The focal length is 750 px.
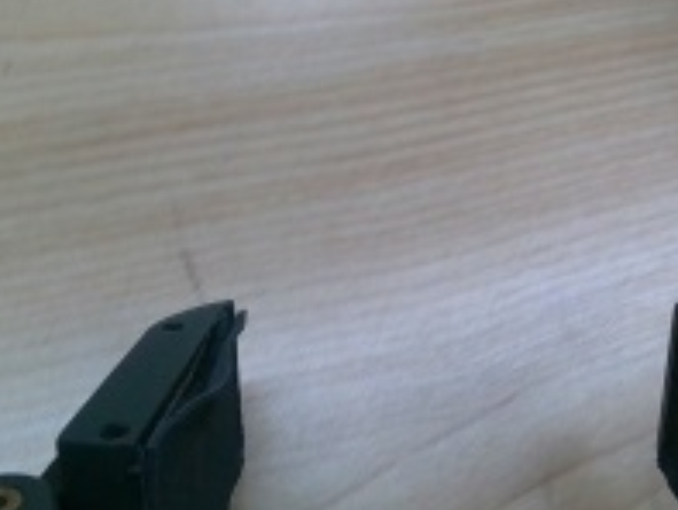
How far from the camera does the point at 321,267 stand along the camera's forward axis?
4.97 inches

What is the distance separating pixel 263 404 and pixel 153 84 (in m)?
0.06

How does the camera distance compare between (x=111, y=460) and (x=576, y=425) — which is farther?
(x=576, y=425)

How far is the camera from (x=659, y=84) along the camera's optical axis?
0.15 metres

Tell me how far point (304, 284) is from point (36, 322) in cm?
4.2

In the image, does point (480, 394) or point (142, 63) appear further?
point (142, 63)

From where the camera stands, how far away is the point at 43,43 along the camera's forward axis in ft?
0.47

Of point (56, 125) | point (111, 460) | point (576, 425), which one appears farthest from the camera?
point (56, 125)

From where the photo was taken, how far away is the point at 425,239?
0.13 m

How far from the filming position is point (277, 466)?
111 millimetres

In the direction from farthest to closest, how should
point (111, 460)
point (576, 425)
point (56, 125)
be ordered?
point (56, 125) > point (576, 425) > point (111, 460)

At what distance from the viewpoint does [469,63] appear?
147 millimetres

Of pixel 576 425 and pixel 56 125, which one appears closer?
pixel 576 425

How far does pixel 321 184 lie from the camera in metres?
0.13

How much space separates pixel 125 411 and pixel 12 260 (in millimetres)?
63

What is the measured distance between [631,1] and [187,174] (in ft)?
0.32

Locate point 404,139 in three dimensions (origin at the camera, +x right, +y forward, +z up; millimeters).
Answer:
(12, 138, 21)

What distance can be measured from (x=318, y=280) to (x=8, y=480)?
64mm

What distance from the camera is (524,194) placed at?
13.4 centimetres

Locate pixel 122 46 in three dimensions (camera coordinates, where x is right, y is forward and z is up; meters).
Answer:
(-0.040, 0.144, 0.038)

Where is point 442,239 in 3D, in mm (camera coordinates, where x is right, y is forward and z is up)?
(18, 129, 3)

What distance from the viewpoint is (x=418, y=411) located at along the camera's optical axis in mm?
116

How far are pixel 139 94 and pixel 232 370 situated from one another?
7.0 cm
